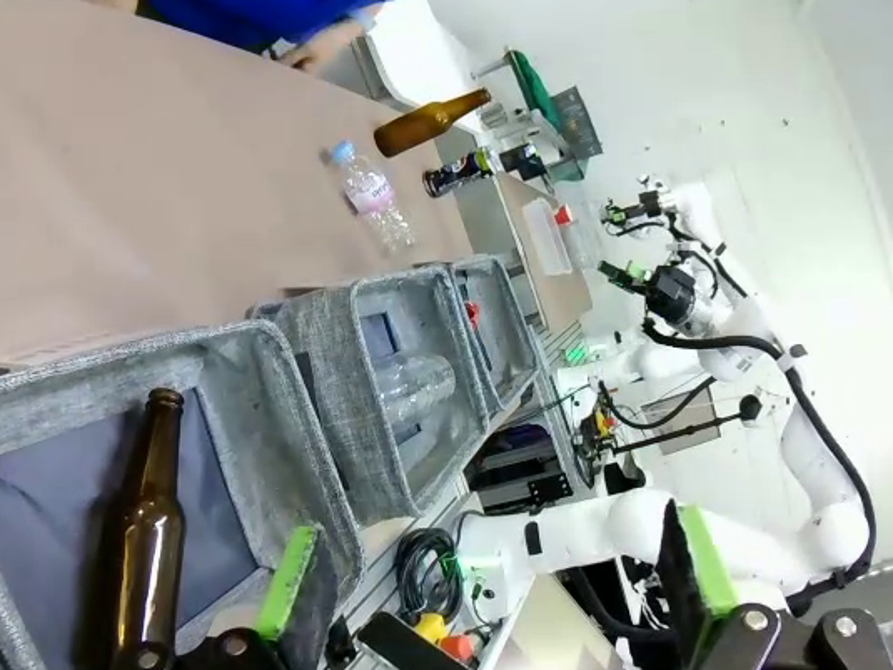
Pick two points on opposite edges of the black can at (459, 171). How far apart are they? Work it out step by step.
True span ~ 13.6 cm
Opposite edges: (426, 186), (496, 157)
Apparent span = sqrt((496 - 426)**2 + (186 - 157)**2) = 76 px
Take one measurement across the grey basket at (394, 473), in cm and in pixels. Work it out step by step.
True span ~ 20.6 cm
Opposite edges: (350, 284), (411, 515)
Apparent span = sqrt((411 - 350)**2 + (515 - 284)**2) = 239 px
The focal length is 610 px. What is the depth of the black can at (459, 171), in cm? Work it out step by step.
Depth = focal length * true span / apparent span = 610 * 13.6 / 76 = 109.2 cm
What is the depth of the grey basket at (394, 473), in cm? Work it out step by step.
Depth = focal length * true span / apparent span = 610 * 20.6 / 239 = 52.6 cm
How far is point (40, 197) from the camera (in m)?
0.38
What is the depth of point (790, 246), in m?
2.89
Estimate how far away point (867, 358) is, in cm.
273.7
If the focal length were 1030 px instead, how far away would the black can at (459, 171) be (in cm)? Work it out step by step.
Depth = focal length * true span / apparent span = 1030 * 13.6 / 76 = 184.3 cm
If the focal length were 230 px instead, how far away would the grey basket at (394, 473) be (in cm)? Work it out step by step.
Depth = focal length * true span / apparent span = 230 * 20.6 / 239 = 19.8 cm
